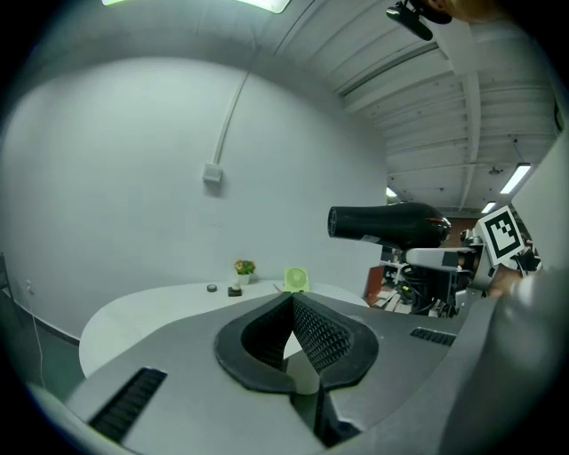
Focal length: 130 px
Please report the distance between the lens and the black hair dryer at x=387, y=222. Report lengths in centimetres. -> 16.2 cm
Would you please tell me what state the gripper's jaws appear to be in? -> They look closed
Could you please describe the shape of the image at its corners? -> The corners are dark and rounded off, as is typical of a fisheye lens.
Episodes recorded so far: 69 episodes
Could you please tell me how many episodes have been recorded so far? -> So far, 69 episodes have been recorded.
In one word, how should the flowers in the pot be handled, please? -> Gently
How far does the green fan at x=296, y=279 lie from the point of view of this shot, in centimetres? -> 70.0 cm
